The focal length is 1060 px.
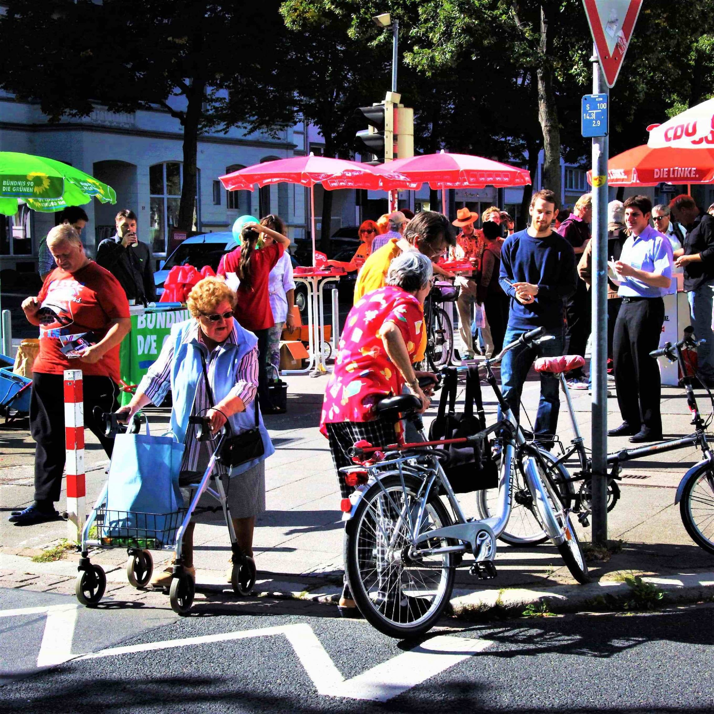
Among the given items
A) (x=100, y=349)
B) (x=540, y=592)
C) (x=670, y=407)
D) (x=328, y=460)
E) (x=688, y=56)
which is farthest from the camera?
(x=688, y=56)

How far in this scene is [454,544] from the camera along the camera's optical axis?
4926mm

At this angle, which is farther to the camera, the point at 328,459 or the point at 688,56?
the point at 688,56

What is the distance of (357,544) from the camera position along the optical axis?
459 centimetres

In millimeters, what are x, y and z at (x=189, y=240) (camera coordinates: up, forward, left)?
(2470, 22562, 3570)

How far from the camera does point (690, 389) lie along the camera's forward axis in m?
5.89

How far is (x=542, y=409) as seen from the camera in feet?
24.3

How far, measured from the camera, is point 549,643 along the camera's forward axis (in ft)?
15.4

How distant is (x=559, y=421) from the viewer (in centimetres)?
994

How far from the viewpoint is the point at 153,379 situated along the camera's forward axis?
547 cm

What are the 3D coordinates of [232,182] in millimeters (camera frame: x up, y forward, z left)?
(2558, 15500, 1825)

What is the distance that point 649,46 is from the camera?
22609 millimetres

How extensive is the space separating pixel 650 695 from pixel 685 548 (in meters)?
2.05

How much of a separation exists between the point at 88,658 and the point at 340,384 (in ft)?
5.64

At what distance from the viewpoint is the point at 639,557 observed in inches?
228

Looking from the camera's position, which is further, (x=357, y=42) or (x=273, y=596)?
(x=357, y=42)

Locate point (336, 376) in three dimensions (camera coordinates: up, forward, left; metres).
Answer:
(-0.10, 5.28, 0.10)

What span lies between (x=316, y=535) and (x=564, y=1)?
1863 centimetres

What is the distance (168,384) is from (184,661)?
156 cm

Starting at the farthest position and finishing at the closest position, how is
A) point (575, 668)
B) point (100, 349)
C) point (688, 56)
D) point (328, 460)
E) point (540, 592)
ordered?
point (688, 56), point (328, 460), point (100, 349), point (540, 592), point (575, 668)

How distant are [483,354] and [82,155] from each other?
2402 centimetres

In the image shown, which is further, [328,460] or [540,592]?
[328,460]

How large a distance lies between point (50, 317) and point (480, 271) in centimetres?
707
